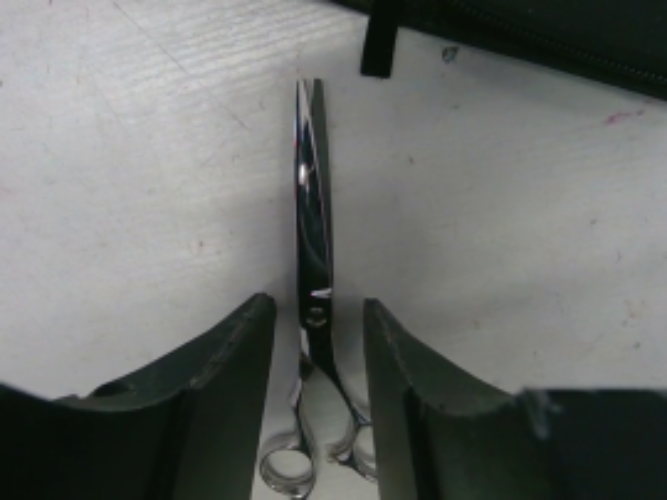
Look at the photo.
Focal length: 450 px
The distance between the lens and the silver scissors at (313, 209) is 136mm.
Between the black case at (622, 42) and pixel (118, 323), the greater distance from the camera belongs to pixel (118, 323).
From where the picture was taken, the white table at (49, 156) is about 133mm away.
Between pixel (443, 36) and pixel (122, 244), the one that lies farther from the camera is pixel (122, 244).
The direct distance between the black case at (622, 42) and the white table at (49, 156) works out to 162mm.
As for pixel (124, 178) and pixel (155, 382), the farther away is pixel (124, 178).
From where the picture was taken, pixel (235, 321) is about 117mm away.
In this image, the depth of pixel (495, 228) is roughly 144mm.
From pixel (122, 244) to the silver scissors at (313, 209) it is 63mm.
